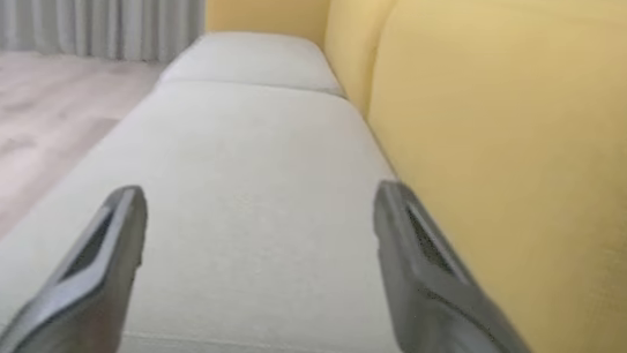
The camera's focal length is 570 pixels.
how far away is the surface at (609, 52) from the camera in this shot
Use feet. The depth is 1.7 ft.
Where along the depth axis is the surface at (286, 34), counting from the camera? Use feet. It's roughly 8.8 ft from the lens.
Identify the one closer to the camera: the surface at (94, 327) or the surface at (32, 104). Should be the surface at (94, 327).
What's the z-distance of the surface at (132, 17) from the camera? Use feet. The camera is 11.3 ft from the surface at (132, 17).
